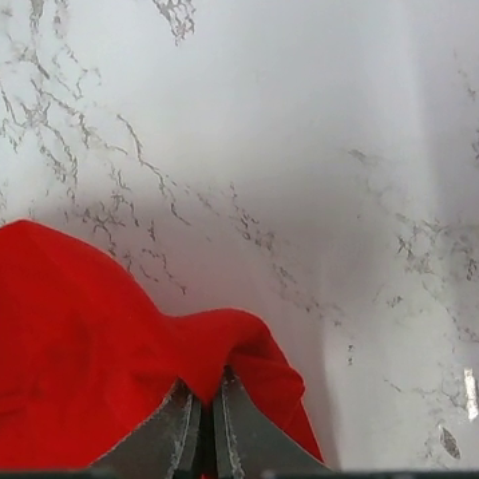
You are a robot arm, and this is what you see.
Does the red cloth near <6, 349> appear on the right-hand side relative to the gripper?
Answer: No
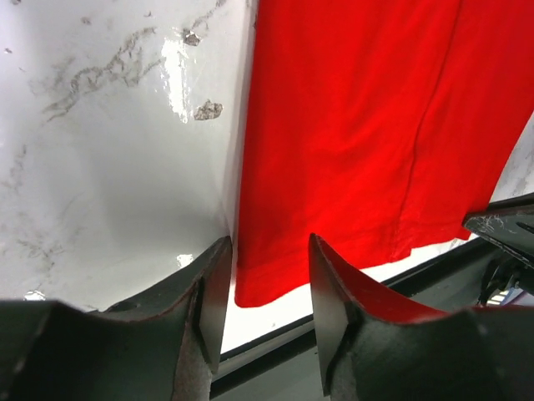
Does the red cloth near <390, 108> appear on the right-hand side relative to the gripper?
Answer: Yes
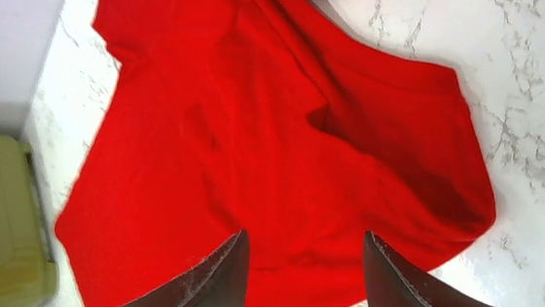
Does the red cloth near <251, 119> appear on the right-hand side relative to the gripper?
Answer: No
